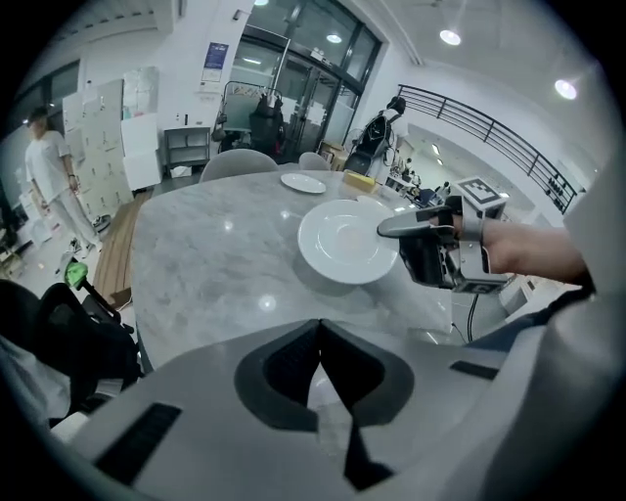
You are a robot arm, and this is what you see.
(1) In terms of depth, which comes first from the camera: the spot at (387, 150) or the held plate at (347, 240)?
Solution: The held plate at (347, 240).
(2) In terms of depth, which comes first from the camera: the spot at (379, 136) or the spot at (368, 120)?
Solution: The spot at (379, 136).
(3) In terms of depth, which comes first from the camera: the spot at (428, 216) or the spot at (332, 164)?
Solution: The spot at (428, 216).
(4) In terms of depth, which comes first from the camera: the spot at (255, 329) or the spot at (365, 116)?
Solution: The spot at (255, 329).
